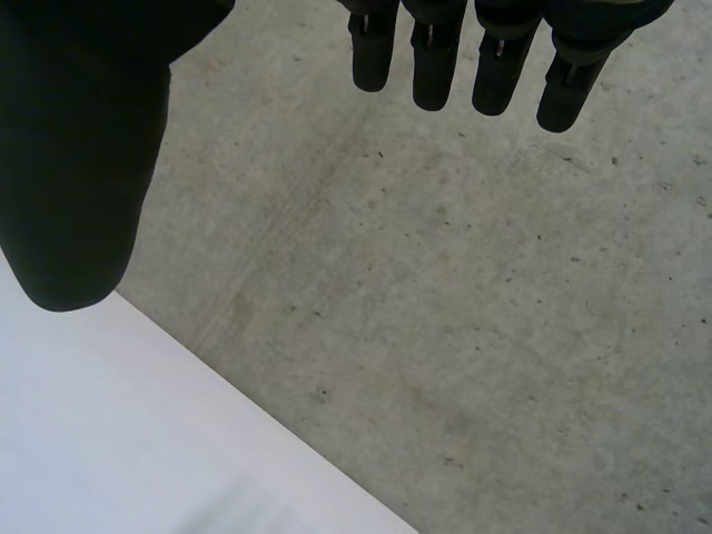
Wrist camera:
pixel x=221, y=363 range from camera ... 69.5 cm
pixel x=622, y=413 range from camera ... 59.5 cm
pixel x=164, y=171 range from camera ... 74.3 cm
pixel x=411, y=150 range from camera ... 67.2 cm
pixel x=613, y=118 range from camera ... 62.5 cm
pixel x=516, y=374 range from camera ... 62.2 cm
